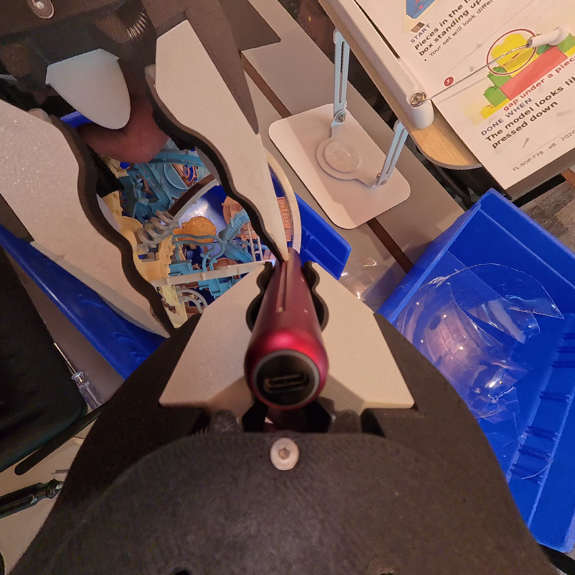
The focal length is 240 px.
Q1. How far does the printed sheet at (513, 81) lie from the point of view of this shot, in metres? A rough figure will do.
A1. 0.19 metres

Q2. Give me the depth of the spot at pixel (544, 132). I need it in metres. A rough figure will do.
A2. 0.18 metres

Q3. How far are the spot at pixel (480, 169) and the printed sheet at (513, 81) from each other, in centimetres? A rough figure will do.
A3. 123 centimetres

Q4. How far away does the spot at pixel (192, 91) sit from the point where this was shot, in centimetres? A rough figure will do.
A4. 9 centimetres

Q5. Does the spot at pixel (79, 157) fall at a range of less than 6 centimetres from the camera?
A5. no

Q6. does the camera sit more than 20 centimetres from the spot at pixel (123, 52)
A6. no

